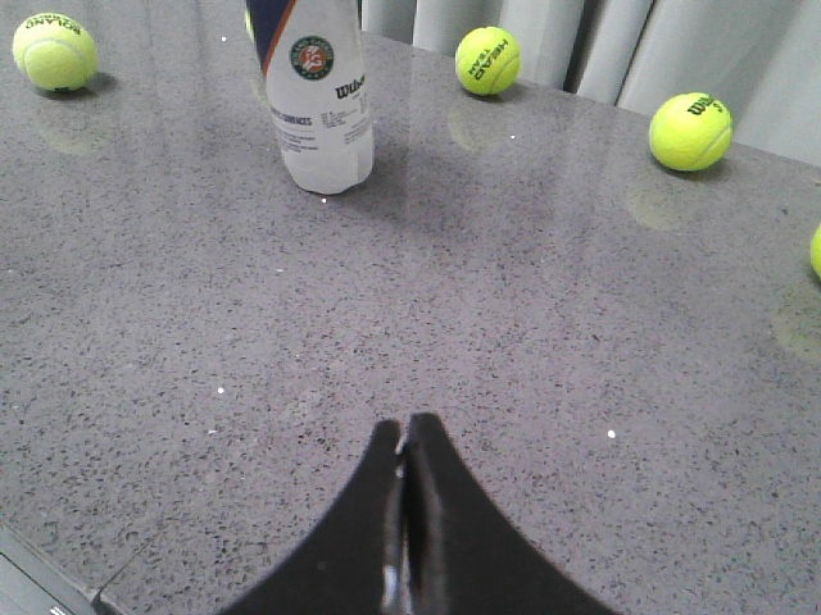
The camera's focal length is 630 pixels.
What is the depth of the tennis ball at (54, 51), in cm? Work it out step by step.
Physical span ≈ 6.5 cm
Edge pixels: (29, 77), (81, 26)
Span in the image = √((81 − 29)² + (77 − 26)²) = 73 px
Depth = focal length × physical span / span in the image = 630 × 6.5 / 73 = 56.1 cm
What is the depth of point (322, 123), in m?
0.45
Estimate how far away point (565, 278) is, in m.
0.44
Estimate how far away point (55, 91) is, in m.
0.59
